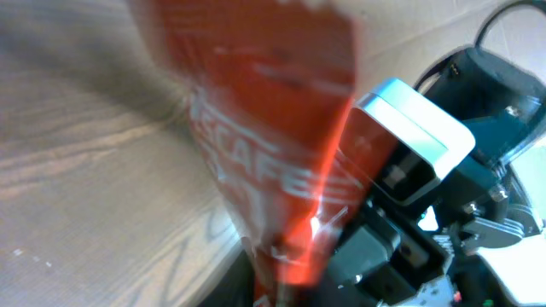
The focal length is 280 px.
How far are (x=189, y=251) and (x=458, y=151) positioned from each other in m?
0.453

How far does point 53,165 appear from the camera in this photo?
1.072ft

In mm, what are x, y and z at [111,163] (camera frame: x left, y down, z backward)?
(233, 14, -391)

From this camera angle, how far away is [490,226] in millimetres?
205

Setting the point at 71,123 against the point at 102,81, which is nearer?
the point at 71,123

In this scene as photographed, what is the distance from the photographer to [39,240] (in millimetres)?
295

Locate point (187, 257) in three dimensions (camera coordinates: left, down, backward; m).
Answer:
(0.145, 0.172, -0.456)

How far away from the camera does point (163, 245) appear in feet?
1.393

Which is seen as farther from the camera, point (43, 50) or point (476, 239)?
point (43, 50)

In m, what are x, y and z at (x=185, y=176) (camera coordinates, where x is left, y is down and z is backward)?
(0.164, 0.041, -0.507)

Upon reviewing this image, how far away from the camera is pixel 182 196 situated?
0.485 metres

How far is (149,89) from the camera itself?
19.39 inches

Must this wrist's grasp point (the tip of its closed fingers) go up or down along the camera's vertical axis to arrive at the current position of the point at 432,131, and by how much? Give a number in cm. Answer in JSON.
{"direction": "up", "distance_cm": 4.2}

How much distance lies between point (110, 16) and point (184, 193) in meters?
0.326

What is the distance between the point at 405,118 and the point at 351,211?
63 millimetres

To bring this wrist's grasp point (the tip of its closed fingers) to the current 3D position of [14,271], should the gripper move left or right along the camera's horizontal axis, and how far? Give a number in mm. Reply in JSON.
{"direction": "left", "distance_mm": 256}

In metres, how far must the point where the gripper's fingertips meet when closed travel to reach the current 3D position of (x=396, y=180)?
0.064

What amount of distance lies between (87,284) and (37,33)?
12.69 inches

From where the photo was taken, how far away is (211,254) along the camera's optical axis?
19.87 inches

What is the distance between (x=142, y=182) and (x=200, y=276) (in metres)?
0.187

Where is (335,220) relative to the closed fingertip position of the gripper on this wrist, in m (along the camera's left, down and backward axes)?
(-0.033, 0.001, -0.050)

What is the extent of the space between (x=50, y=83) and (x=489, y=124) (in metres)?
0.458

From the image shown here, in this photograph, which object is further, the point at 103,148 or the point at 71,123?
the point at 103,148

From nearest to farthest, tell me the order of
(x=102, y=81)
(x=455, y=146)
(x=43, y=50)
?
(x=455, y=146) < (x=43, y=50) < (x=102, y=81)

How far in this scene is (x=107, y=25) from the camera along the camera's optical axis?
1.493 feet

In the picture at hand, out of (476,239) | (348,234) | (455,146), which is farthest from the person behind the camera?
(476,239)

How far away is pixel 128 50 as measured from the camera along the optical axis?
476 millimetres
